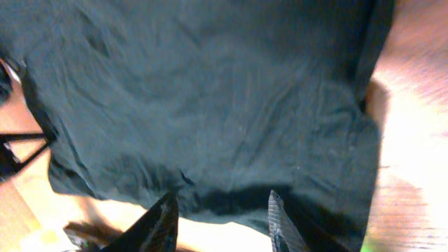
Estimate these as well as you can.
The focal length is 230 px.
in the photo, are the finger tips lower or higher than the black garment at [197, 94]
In the photo, the finger tips appear lower than the black garment at [197, 94].
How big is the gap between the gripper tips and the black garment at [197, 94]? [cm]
11.8 centimeters in a straight line.
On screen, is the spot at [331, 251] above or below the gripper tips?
In the photo, the spot at [331, 251] is below the gripper tips.
